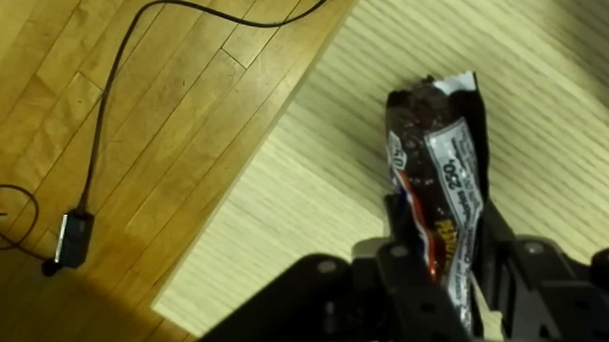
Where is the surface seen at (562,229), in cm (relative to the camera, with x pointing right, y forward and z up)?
(9.2, 17.4, -2.1)

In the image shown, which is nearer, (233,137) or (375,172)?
(375,172)

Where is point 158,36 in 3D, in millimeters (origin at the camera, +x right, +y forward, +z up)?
(-251, 904, 233)

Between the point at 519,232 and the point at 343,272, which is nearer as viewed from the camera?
the point at 343,272

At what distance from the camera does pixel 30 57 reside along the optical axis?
947mm

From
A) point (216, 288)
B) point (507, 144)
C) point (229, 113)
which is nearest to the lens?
point (507, 144)

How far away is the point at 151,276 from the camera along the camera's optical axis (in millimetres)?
1043

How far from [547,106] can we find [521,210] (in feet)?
0.122

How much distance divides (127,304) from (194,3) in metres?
0.612

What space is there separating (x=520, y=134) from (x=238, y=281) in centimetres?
11.6

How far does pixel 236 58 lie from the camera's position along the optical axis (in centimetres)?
89.6

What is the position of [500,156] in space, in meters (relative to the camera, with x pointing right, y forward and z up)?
(0.067, 0.169, 0.005)

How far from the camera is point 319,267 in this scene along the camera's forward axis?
120mm

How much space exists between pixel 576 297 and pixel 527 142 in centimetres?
8.3

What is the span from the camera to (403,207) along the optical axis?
15.2 cm

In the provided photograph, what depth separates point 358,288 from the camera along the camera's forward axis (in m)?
0.118

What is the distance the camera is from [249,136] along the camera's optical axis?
93.2cm

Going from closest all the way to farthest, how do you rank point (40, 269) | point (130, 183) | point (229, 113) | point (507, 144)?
point (507, 144)
point (229, 113)
point (130, 183)
point (40, 269)

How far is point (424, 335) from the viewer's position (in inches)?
3.36

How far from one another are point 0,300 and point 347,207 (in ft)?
3.802

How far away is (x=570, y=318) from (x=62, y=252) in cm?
106.8

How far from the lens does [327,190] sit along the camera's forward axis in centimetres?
18.1

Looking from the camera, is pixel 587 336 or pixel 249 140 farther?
pixel 249 140
